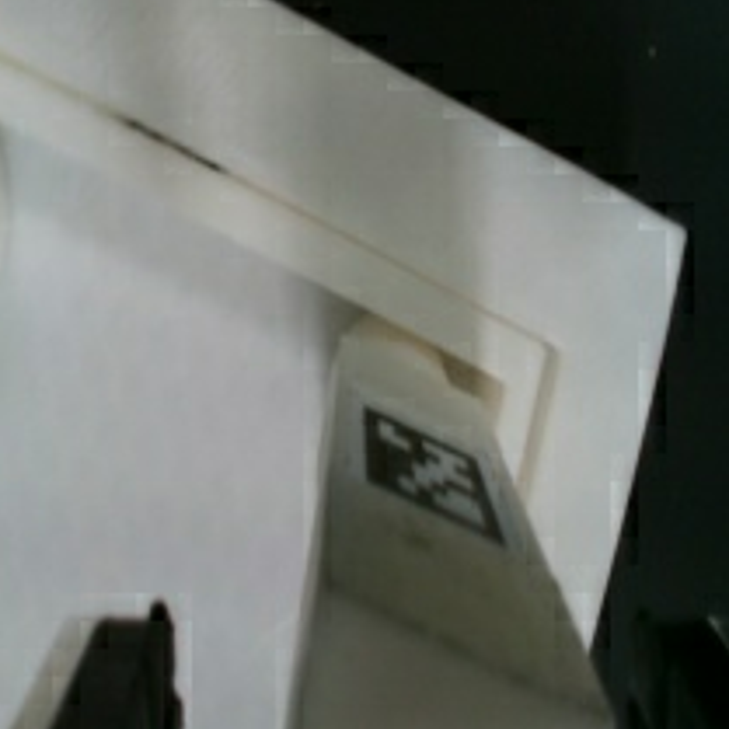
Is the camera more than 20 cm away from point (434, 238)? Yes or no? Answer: no
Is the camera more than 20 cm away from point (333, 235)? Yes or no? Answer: no
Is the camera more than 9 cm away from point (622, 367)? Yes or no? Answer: yes
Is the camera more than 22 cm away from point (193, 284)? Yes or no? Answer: no
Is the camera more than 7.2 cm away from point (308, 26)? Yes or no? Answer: yes
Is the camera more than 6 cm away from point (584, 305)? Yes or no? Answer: yes
